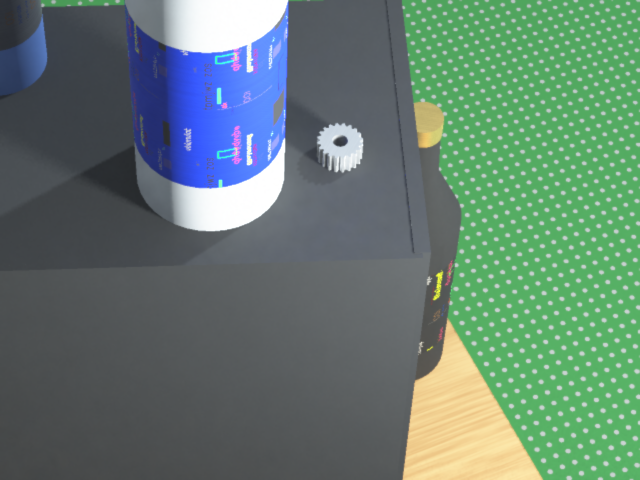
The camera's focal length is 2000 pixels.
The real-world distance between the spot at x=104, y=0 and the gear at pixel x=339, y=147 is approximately 2.07 m.
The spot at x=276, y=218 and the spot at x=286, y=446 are 0.21 m apart.
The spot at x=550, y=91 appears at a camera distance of 3.12 m.
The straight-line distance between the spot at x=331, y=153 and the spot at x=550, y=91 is 1.97 m.
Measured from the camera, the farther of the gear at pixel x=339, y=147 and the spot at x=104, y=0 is the spot at x=104, y=0.
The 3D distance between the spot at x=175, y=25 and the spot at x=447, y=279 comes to 0.61 m.
